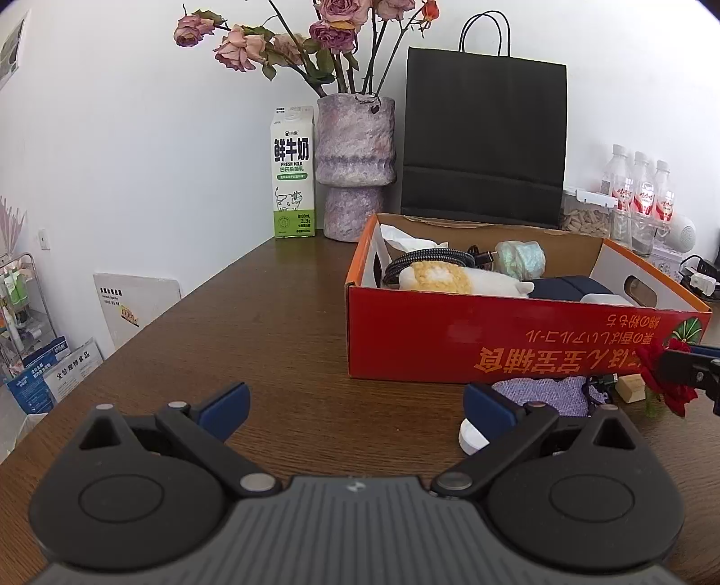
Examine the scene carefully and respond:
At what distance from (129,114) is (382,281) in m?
0.842

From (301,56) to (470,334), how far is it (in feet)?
1.657

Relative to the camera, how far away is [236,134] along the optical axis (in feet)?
2.021

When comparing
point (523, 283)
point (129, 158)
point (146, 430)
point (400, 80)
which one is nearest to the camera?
point (146, 430)

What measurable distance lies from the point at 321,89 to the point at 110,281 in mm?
890

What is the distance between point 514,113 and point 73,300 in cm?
149.7

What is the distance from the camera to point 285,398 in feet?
0.709

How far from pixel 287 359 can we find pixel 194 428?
179 millimetres

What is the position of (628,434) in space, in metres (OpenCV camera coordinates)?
(0.075, 0.037, 0.065)

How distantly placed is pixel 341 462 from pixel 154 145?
2.767 ft

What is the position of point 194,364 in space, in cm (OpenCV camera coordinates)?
(-13.1, 5.1, 24.5)

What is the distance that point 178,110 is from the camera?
0.610 m

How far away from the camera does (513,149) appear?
430 millimetres

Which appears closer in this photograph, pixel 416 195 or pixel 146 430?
pixel 146 430

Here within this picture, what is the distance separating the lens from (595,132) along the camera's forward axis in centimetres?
46.1

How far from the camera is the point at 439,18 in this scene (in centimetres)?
44.0

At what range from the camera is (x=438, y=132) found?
450 millimetres

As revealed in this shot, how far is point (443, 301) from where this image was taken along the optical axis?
7.69 inches

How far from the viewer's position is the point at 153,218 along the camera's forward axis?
2.440 feet

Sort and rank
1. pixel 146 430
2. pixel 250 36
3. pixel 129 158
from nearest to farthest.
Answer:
pixel 146 430
pixel 250 36
pixel 129 158

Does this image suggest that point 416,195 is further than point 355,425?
Yes

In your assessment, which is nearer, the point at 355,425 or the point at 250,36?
the point at 355,425

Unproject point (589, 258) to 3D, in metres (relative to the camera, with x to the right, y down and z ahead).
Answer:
(0.325, -0.059, 0.386)
